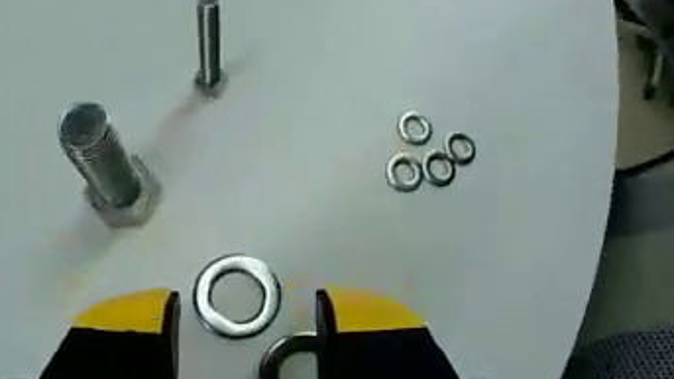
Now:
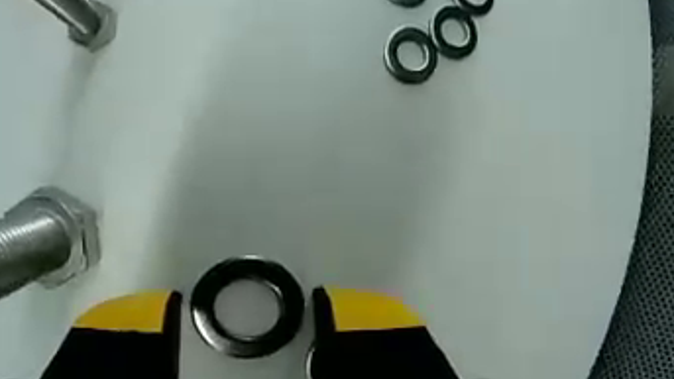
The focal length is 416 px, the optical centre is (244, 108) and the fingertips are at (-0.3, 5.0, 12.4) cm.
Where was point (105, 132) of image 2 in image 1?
[190, 147]
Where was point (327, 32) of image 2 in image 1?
[354, 141]
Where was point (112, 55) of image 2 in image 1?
[216, 106]
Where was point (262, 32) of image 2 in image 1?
[314, 127]
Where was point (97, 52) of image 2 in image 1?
[206, 99]
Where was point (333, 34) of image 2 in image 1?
[357, 144]
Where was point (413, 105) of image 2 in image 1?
[397, 205]
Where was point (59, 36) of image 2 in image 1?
[191, 74]
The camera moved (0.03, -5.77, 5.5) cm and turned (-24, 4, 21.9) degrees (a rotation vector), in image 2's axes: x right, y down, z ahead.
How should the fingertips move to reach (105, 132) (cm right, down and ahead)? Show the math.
In image 1: (190, 147)
Lens distortion: small
With the camera's turn undone = (190, 147) rotated by (24, -4, -21.9) degrees = (143, -4)
Disparity in y = -4 - 132 = -136 px
Pixels from centre = -4 - 108 = -112 px
Depth = (focal length · move down - pixels from centre · move ahead) / disparity = (416 · (-5.77) - (-112) · 5.5) / (-136) = (-2400.32 - (-616)) / (-136) = -1784.32 / (-136) = 13.1 cm
Right of the camera ≈ -4.6 cm
Down from the camera ≈ 0.8 cm
Offset = (right, down, depth) - fingertips = (-4.6, 0.8, 13.1) - (-0.3, 5.0, 12.4) = (-4.3, -4.2, 0.7) cm
Would the fingertips close on that exact spot? no
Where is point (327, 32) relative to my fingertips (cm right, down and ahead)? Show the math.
In image 1: (354, 141)
Lens distortion: small
With the camera's turn undone = (354, 141) rotated by (24, -4, -21.9) degrees = (301, -76)
Disparity in y = -76 - 32 = -108 px
Pixels from centre = -76 - 108 = -184 px
Depth = (focal length · move down - pixels from centre · move ahead) / disparity = (416 · (-5.77) - (-184) · 5.5) / (-108) = (-2400.32 - (-1012)) / (-108) = -1388.32 / (-108) = 12.9 cm
Right of the camera = (x - centre x) · depth / focal length = (327 - 244) · 12.9 / 416 = 2.6 cm
Down from the camera = (y - centre y) · depth / focal length = (32 - 108) · 12.9 / 416 = -2.4 cm
Offset = (right, down, depth) - fingertips = (2.6, -2.4, 12.9) - (-0.3, 5.0, 12.4) = (2.9, -7.4, 0.5) cm
Would the fingertips close on that exact spot? no
